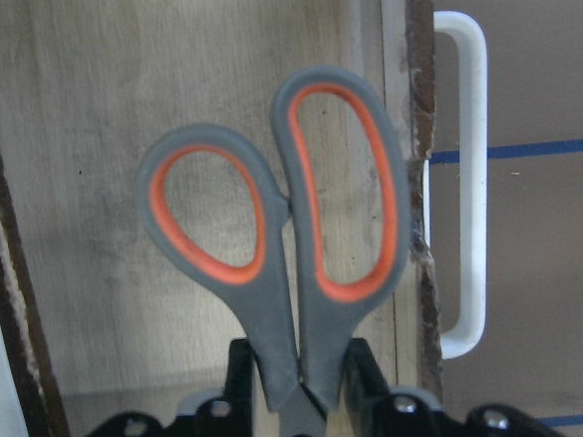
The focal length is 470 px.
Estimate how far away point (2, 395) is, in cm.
17.8
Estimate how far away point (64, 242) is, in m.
0.249
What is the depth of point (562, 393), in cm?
40.3
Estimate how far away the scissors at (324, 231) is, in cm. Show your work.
Actual size ≈ 6.8 cm
Opposite edges: (223, 299), (405, 178)
Size in pixels = √((405 - 223)² + (299 - 178)²) = 219 px
Distance from the camera = focal length × actual size / size in pixels = 470 × 6.8 / 219 = 14.6 cm
